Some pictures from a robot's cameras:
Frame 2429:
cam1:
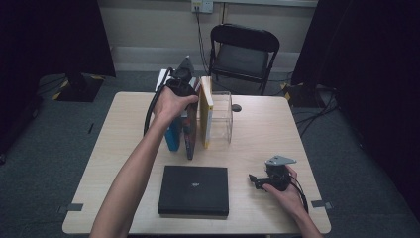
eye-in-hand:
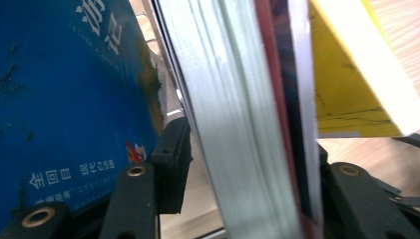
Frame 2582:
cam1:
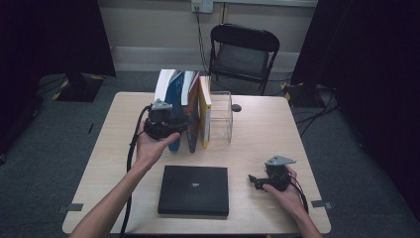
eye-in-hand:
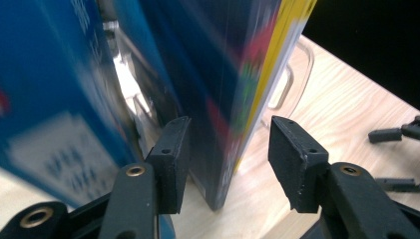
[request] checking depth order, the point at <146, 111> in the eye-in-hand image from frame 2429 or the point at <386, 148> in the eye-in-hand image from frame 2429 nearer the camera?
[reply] The point at <146, 111> in the eye-in-hand image from frame 2429
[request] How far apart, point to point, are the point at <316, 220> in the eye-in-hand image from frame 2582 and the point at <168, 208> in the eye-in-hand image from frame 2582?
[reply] Approximately 25.4 centimetres
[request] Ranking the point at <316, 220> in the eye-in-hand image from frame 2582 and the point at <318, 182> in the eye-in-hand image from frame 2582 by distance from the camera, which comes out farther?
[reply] The point at <316, 220> in the eye-in-hand image from frame 2582
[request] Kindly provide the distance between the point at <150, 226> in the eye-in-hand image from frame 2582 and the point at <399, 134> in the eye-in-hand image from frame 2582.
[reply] Approximately 40.6 centimetres
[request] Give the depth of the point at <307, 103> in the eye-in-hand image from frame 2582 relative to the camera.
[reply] Approximately 39.1 centimetres
